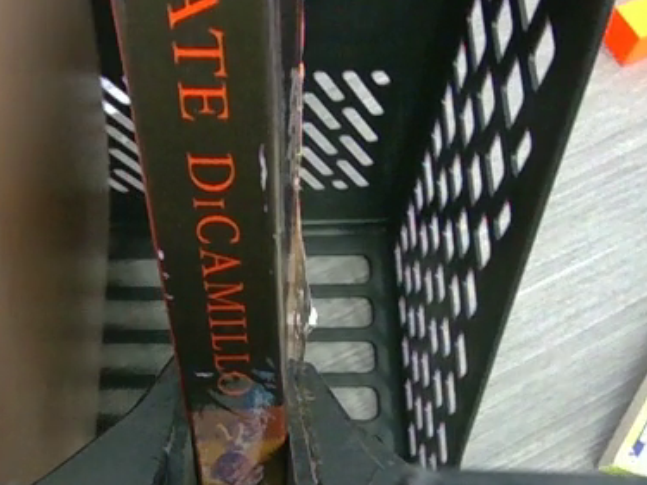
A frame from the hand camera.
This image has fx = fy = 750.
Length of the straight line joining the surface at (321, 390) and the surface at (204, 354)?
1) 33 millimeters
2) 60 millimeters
1)
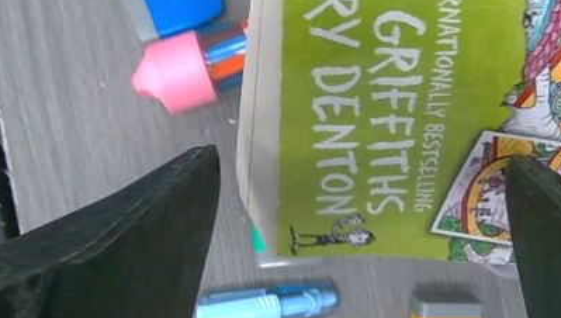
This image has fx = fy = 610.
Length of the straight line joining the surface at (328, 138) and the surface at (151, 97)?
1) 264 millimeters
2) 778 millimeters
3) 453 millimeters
1)
